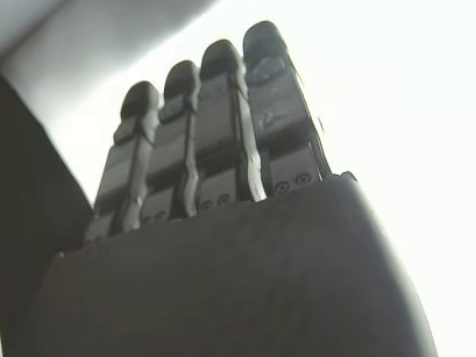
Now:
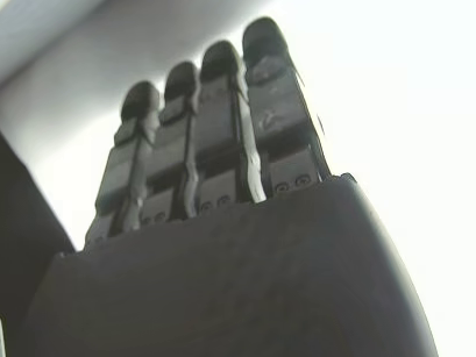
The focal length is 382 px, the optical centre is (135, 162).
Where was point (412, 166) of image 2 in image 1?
[426, 118]
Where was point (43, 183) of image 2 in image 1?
[59, 142]
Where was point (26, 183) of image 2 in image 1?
[42, 143]
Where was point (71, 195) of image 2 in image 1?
[90, 156]
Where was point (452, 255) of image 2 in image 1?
[464, 208]
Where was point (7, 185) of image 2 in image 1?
[25, 146]
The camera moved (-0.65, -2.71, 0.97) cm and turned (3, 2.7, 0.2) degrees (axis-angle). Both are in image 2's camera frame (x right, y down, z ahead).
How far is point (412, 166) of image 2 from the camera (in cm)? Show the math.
Match in image 1: (426, 118)
Lens distortion: small
Corrected for the turn = (426, 118) rotated by (-3, -2.7, -0.2) degrees = (397, 138)
Disparity in y = 138 − 166 = -28 px
Pixels from centre = 138 − 162 = -24 px
Depth = (focal length × move down − pixels from centre × move ahead) / disparity = (382 × (-2.71) − (-24) × 0.97) / (-28) = (-1035.22 − (-23.28)) / (-28) = -1011.94 / (-28) = 36.1 cm
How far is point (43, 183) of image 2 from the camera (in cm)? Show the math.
Match in image 1: (59, 142)
Lens distortion: small
Corrected for the turn = (59, 142) rotated by (-3, -2.7, -0.2) degrees = (40, 162)
Disparity in y = 162 − 183 = -21 px
Pixels from centre = 162 − 162 = 0 px
Depth = (focal length × move down − pixels from centre × move ahead) / disparity = (382 × (-2.71) − 0 × 0.97) / (-21) = (-1035.22 − 0) / (-21) = -1035.22 / (-21) = 49.3 cm
